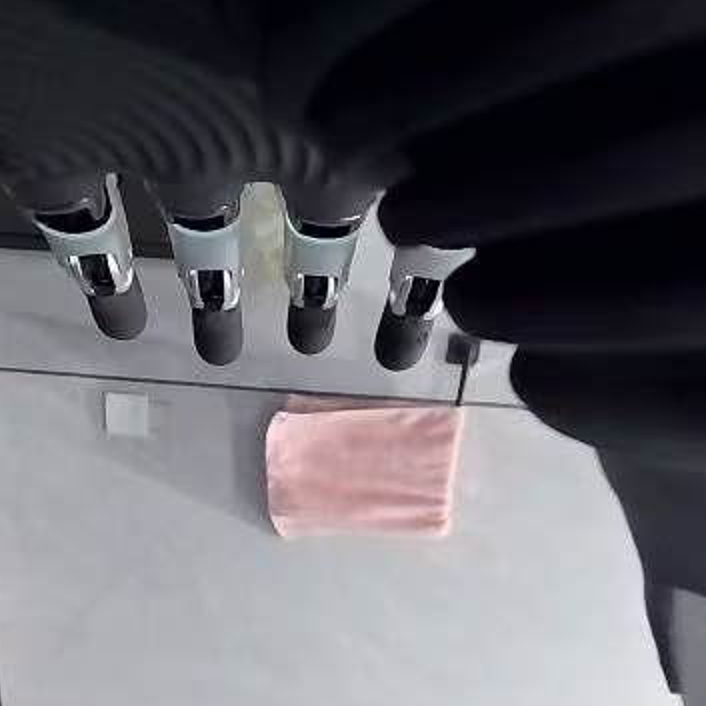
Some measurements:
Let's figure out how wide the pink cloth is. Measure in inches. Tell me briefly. Best guess: 15in.
